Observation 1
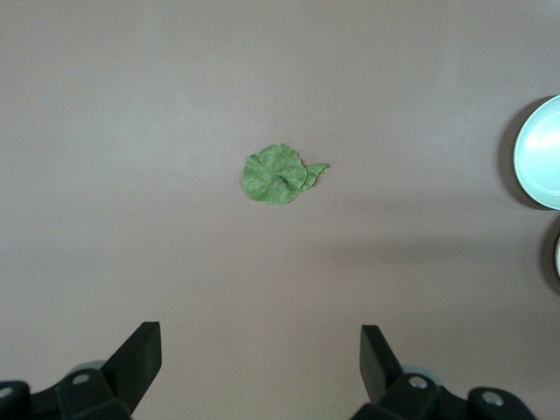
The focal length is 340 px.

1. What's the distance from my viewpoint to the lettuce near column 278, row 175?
It's 60.2cm away.
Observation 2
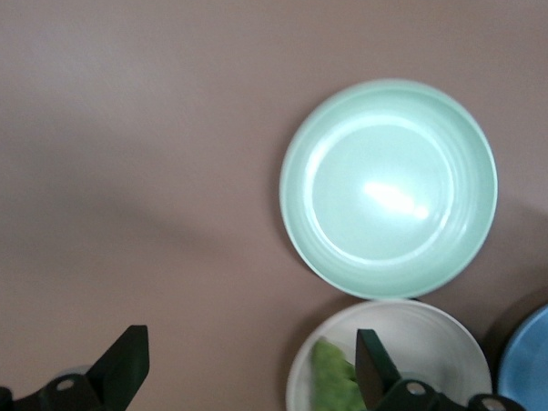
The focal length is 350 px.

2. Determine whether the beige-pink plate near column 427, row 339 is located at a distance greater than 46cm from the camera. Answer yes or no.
no
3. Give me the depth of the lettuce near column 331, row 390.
It's 31.9cm away.
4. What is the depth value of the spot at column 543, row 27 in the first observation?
It's about 56.3cm away.
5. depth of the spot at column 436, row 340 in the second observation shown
About 34.7cm from the camera.
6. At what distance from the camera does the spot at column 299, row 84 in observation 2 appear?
It's 33.5cm away.
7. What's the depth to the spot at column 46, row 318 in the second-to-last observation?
That's 66.3cm.
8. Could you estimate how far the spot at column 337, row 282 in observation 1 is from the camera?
Roughly 63.5cm.
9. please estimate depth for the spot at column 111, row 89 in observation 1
59.9cm.
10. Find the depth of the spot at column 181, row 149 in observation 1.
Approximately 61.0cm.
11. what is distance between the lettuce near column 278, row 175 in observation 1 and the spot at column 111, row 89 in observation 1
Roughly 33.4cm.
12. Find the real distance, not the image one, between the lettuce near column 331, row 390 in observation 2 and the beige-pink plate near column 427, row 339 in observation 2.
Best guess: 11.1cm.
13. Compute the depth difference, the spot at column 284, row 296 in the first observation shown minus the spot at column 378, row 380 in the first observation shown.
51.9cm behind.
